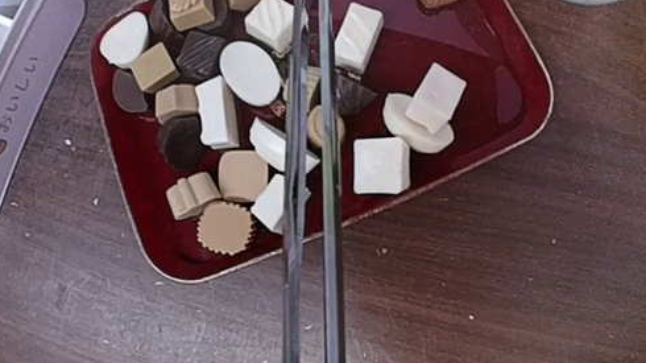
- Give the depth of the red tray at <477, 38> relative to the camera. Give it in centimeters.
= 24.3
- Determine the physical width of the chocolate at <178, 139>. Give it in centimeters.
= 2.1
